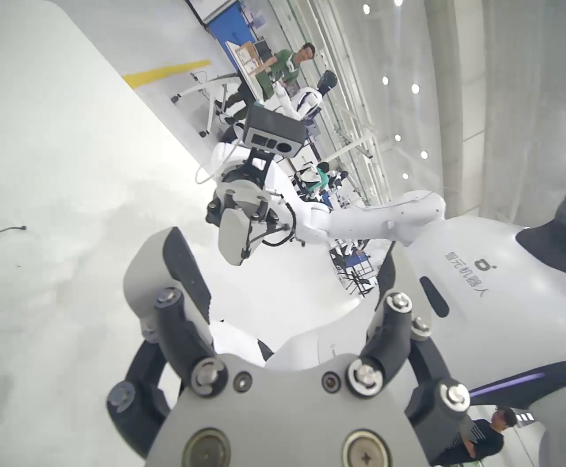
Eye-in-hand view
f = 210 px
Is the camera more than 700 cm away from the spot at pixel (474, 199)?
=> nope
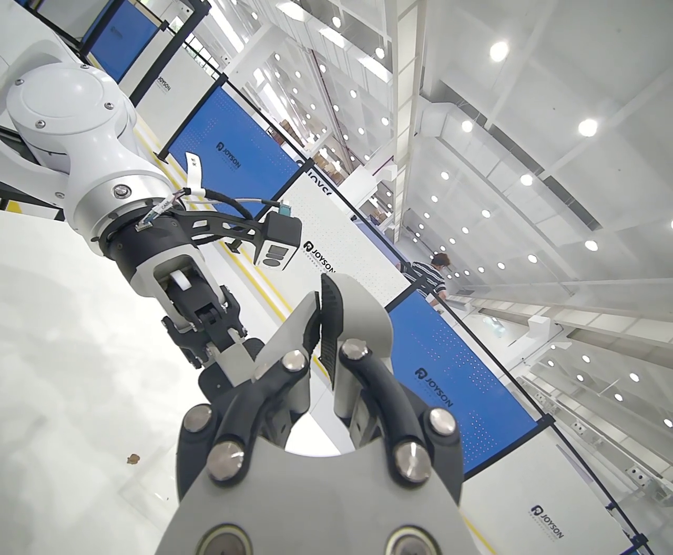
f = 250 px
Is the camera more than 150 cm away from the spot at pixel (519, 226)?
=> yep
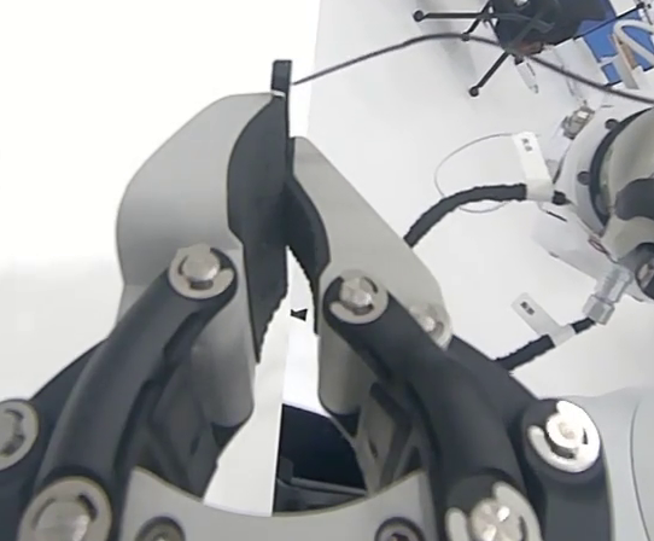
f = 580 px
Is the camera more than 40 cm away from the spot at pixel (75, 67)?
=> nope
